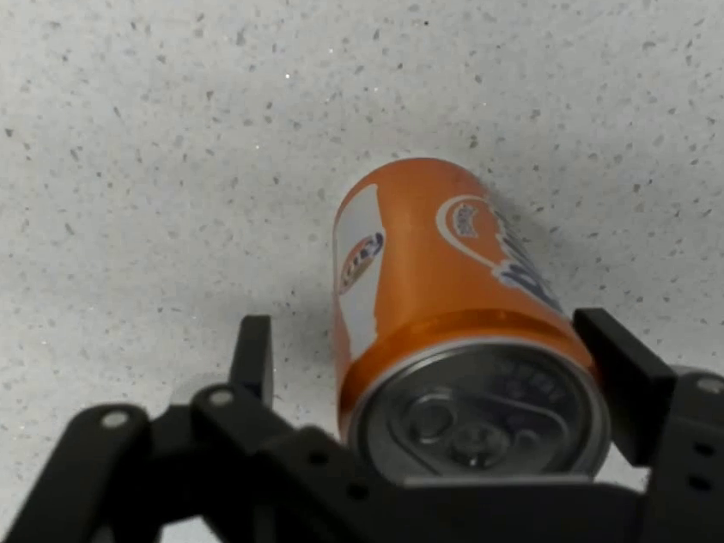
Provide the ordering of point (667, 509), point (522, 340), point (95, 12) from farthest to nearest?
point (95, 12), point (522, 340), point (667, 509)

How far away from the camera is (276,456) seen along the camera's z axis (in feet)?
0.296

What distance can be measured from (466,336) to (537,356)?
0.015 metres

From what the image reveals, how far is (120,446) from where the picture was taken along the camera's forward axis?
0.098 meters

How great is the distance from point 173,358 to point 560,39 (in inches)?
6.93

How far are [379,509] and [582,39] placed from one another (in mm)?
164

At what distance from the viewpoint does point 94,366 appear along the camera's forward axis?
0.796 ft

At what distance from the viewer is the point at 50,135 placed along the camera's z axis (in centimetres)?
19.7

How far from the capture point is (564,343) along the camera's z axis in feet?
0.431

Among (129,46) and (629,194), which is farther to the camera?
(629,194)

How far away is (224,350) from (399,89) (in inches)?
4.65

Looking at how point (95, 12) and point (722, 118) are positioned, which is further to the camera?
point (722, 118)

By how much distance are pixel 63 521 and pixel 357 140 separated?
0.150 metres

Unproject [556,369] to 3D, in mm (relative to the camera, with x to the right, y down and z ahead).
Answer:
(39, 20, 132)

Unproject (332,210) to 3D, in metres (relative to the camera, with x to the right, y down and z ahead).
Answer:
(-0.010, -0.021, 0.216)

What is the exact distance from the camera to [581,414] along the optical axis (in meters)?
0.137

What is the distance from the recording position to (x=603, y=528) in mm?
87

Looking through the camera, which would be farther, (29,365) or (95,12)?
(29,365)

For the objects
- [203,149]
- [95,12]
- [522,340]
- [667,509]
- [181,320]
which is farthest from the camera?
[181,320]

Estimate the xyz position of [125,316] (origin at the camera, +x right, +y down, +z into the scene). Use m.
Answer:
(-0.090, 0.017, 0.232)

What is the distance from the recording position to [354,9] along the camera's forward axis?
0.609 feet

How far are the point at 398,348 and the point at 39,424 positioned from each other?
197 mm

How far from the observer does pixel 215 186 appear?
0.686 ft
